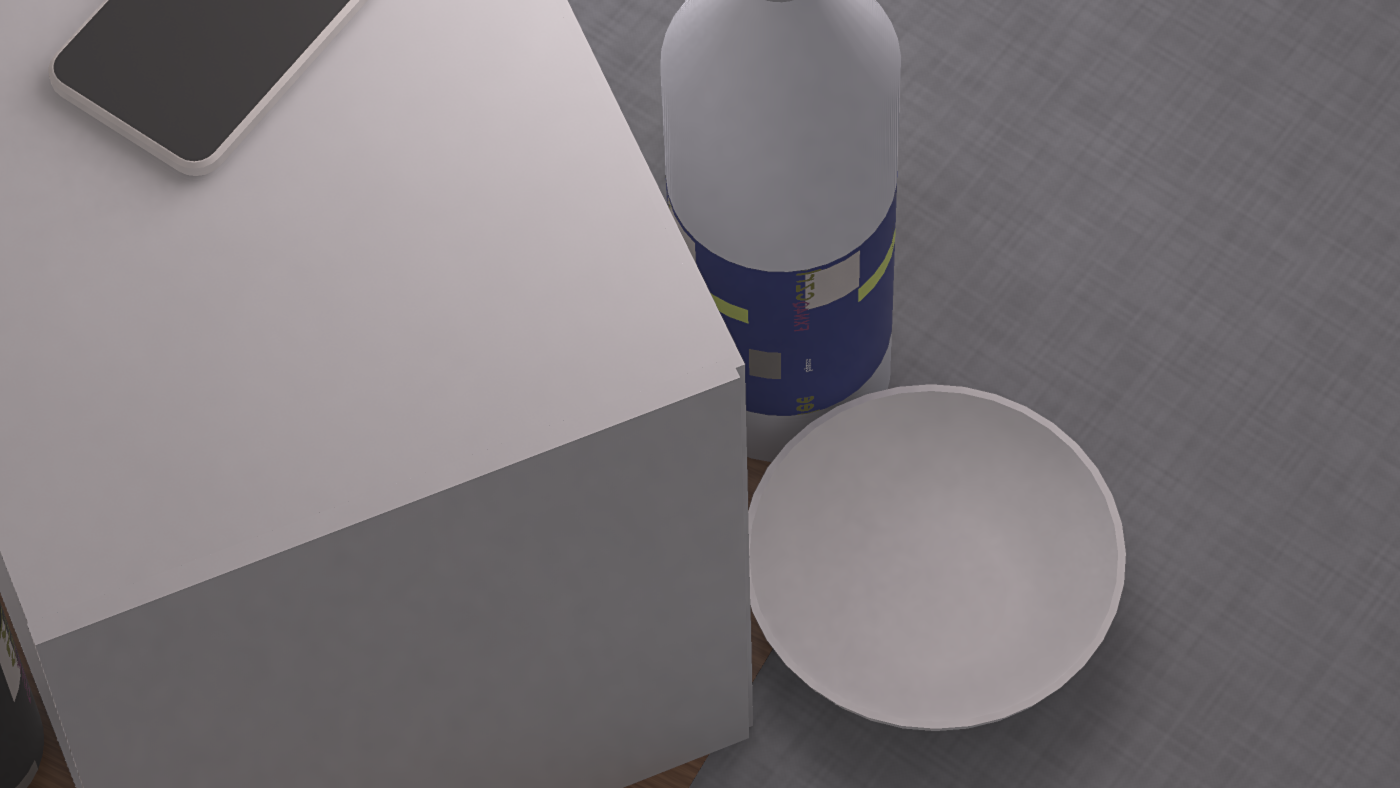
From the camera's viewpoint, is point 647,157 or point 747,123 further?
point 647,157

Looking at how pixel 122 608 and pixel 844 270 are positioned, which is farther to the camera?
pixel 844 270

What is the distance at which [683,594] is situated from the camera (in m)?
1.694

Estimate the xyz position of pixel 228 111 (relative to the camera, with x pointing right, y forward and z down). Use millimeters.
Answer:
(-163, 1613, -98)

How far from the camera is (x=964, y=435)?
1864 millimetres

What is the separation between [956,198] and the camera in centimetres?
194.5

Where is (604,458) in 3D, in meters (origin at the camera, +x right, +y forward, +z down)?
(-0.032, 1.578, 0.022)

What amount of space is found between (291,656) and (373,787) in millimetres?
132

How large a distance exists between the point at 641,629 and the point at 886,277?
0.191m

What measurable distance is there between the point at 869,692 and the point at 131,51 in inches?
15.98

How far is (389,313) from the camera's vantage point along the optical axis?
5.194 ft

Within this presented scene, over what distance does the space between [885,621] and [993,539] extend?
2.23 inches

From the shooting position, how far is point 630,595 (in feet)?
5.500

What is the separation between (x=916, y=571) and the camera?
185.7 centimetres

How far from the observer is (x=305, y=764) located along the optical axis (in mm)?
1686

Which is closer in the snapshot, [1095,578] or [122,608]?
[122,608]

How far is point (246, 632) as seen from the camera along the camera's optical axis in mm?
1579

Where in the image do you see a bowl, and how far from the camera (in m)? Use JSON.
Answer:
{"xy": [934, 557], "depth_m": 1.860}
